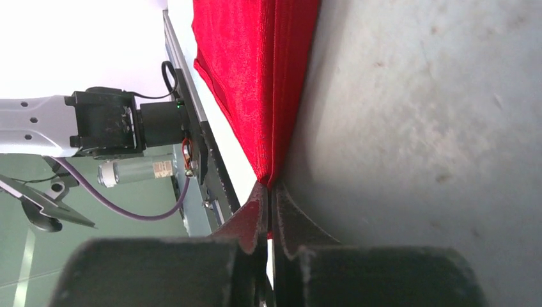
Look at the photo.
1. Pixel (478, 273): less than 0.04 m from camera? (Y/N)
N
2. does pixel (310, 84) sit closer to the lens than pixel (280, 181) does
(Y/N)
Y
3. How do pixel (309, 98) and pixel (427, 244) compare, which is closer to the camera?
pixel (427, 244)
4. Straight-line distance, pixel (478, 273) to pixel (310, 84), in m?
0.082 m
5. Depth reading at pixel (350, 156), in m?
0.096 m
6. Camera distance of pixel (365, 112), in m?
0.087 m
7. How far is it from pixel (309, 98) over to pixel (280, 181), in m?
0.046 m
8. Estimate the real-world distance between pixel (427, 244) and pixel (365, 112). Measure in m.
0.041 m
